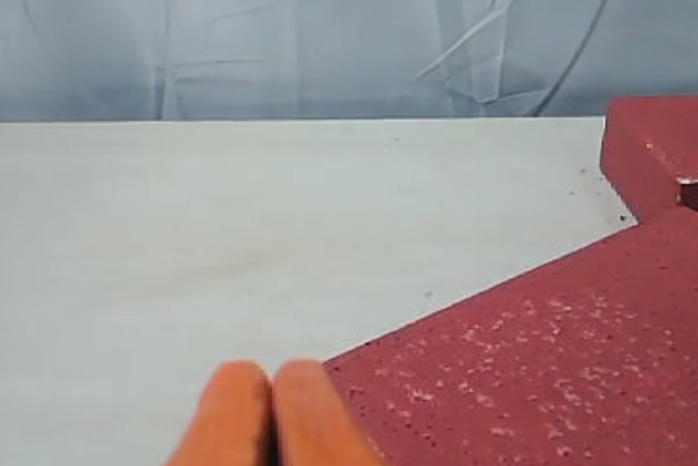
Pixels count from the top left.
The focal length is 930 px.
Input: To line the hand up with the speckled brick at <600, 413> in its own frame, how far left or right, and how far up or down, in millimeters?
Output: right by 119 millimeters, down by 120 millimeters
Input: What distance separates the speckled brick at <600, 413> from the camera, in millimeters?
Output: 332 millimeters
